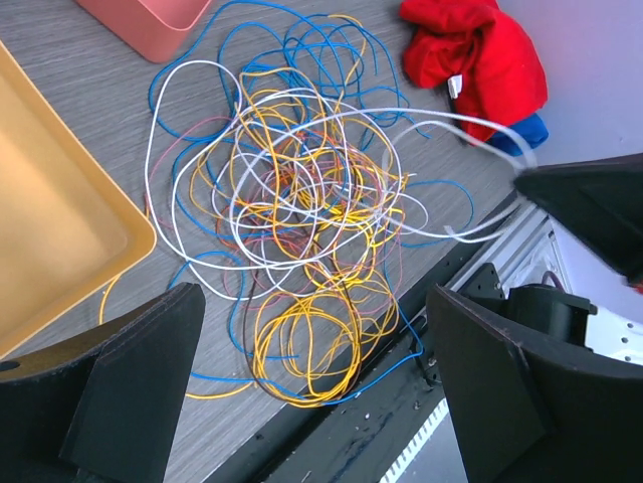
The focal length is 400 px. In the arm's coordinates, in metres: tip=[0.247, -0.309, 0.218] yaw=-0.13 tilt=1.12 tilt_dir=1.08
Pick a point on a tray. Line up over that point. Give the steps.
Tray: pixel (72, 231)
Spot straight below the gripper: (168, 292)
Offset right in the picture ≈ -0.067 m
Offset up in the picture ≈ 0.042 m
Picture right, in the arm's axes = (cos(yaw), sin(yaw)) = (cos(-0.13), sin(-0.13)) = (0.992, -0.130)
Picture up, in the arm's axes = (-sin(yaw), cos(yaw)) = (0.130, 0.992)
Move = offset right · picture right + offset up · picture up = -0.067 · (0.992, -0.130) + 0.042 · (0.130, 0.992) = (-0.061, 0.050) m
Target = tip + move = (0.247, -0.309) + (-0.061, 0.050) = (0.186, -0.259) m
Length of the move = √((-0.061)² + 0.050²) = 0.079 m
Lined up before moving (within 0.02 m)? 0.079 ≥ 0.02, so no
